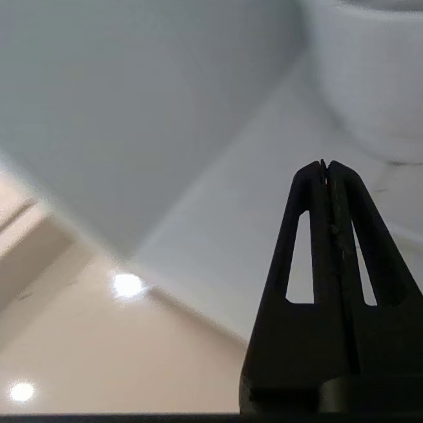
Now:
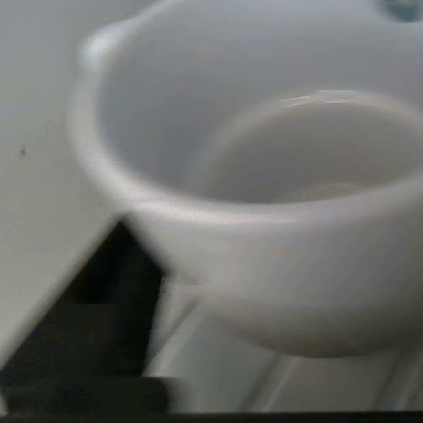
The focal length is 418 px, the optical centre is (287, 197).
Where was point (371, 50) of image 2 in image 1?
out of view
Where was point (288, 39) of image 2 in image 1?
out of view
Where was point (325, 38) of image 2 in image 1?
out of view
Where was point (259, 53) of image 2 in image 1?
out of view
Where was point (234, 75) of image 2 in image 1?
out of view
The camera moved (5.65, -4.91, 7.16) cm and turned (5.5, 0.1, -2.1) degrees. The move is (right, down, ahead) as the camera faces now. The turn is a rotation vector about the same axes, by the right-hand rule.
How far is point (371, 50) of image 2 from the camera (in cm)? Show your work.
Same point in image 1: out of view, so can't triangulate
Depth ≈ 11.3 cm
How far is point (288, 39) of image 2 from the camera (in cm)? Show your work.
Same point in image 1: out of view, so can't triangulate
Depth ≈ 11.3 cm
